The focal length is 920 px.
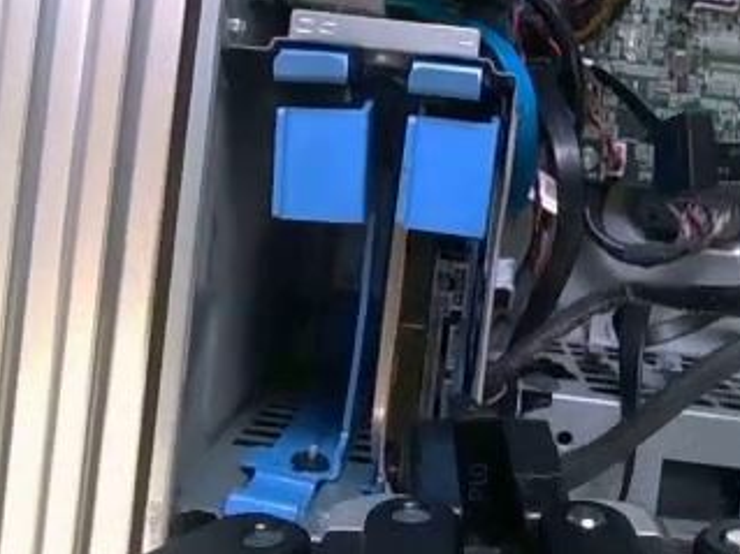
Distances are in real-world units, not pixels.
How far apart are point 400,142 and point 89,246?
0.203 meters

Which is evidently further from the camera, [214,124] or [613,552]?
[214,124]

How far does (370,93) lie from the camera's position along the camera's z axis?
0.216 metres

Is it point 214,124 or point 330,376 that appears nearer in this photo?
point 214,124

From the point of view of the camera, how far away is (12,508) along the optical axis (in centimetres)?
39.6

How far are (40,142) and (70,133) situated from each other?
0.013 metres

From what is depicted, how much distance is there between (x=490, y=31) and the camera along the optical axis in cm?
25.1

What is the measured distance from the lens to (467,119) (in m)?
0.210

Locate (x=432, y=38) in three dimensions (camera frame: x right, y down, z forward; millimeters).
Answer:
(14, -54, 204)

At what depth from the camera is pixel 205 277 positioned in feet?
0.751

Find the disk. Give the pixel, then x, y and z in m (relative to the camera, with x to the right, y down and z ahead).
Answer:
(446, 181), at (0.018, -0.022, 0.208)

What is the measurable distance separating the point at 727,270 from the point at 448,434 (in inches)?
8.77

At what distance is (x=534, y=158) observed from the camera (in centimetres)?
25.2

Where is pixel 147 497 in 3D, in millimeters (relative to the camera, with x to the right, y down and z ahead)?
(-49, 48, 212)

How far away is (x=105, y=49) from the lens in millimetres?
369

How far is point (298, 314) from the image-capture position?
0.354 meters

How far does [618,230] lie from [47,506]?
25.8 cm

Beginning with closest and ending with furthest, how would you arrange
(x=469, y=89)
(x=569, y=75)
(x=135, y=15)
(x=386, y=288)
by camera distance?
(x=469, y=89)
(x=386, y=288)
(x=569, y=75)
(x=135, y=15)
